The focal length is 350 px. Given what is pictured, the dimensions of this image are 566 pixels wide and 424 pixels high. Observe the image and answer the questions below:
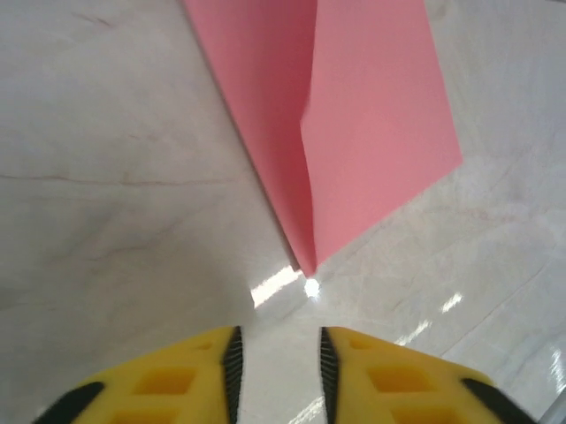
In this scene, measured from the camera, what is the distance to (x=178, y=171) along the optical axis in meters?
0.096

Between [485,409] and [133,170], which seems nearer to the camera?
[485,409]

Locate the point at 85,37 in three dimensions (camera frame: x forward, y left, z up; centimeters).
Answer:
(8.3, 4.7, 4.3)

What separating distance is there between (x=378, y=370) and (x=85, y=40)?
10.0 centimetres

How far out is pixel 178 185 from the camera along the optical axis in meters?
0.096

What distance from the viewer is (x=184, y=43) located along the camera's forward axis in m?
0.094

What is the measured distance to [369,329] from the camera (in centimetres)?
13.6

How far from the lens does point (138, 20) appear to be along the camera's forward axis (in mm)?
88

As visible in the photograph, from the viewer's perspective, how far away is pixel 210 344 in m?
0.078

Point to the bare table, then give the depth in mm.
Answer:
(115, 176), 89 mm

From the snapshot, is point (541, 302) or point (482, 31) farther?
point (541, 302)

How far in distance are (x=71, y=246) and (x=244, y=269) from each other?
0.157ft

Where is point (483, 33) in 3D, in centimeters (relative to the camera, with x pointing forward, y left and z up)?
(15.2, -9.1, 8.0)

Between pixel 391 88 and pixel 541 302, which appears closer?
pixel 391 88

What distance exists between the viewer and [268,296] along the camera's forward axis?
0.371ft

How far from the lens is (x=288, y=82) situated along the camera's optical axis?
0.109 meters

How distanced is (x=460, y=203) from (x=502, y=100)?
5.6 cm

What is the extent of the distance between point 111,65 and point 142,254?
0.049 m
